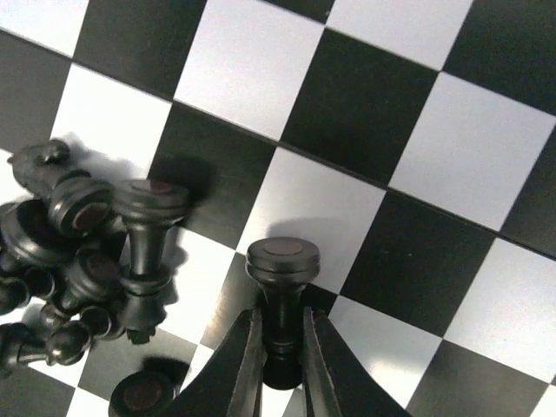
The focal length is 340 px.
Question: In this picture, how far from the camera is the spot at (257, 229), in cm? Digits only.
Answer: 9.6

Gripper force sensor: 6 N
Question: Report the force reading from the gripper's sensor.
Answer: 6 N

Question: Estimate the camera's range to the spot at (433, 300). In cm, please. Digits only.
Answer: 9.3

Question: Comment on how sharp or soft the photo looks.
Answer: The photo is somewhat soft and grainy, with the dark objects lacking fine detail.

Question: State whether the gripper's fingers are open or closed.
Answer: Closed around a dark chess piece

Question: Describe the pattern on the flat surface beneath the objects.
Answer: Black and white checkered squares

